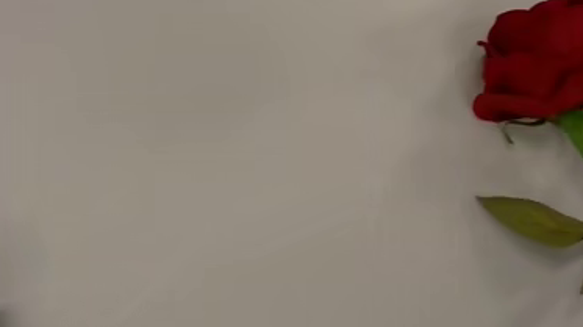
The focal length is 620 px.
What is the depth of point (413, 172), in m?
0.35
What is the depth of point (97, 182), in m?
0.32
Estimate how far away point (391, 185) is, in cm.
34.7
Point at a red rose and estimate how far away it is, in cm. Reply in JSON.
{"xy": [555, 55], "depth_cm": 30.8}
